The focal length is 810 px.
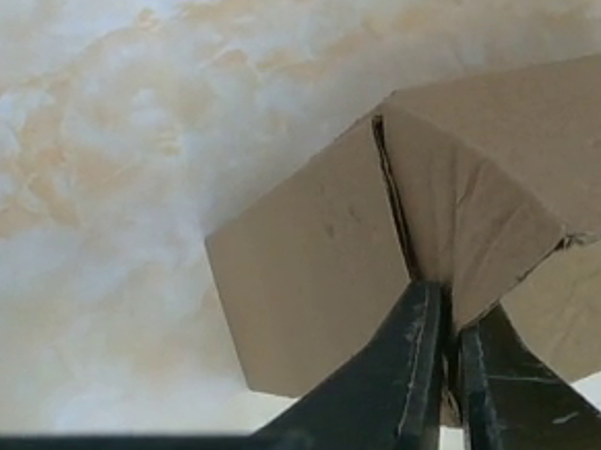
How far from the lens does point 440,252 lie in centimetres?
14.2

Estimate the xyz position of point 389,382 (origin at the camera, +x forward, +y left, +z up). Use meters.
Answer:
(0.096, -0.011, -0.019)

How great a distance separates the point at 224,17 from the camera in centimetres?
33.6

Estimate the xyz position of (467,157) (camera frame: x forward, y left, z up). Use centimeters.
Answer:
(13.3, -2.8, 1.1)

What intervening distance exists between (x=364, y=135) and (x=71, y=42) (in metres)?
0.193

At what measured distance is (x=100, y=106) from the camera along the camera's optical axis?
318 mm

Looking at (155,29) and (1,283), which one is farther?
(155,29)

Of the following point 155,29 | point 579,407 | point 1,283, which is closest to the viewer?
point 579,407

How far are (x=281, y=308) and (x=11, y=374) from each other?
0.110 meters

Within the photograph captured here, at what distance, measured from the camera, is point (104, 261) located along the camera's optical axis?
1.024ft

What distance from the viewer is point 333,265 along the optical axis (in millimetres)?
195

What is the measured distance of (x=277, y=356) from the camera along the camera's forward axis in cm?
26.5

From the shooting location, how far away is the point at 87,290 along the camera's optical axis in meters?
0.309

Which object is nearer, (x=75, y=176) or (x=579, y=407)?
(x=579, y=407)

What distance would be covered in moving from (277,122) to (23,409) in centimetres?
14.0

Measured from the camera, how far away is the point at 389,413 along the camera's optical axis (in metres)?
0.086

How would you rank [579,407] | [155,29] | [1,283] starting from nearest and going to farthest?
[579,407] → [1,283] → [155,29]

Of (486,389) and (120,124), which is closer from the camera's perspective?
(486,389)

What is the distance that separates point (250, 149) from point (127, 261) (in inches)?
2.53

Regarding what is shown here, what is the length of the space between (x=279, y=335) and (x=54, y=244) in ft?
0.328

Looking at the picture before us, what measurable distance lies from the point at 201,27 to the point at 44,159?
79mm

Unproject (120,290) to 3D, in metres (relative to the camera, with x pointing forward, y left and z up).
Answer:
(0.313, 0.064, -0.024)

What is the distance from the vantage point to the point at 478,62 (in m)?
0.367
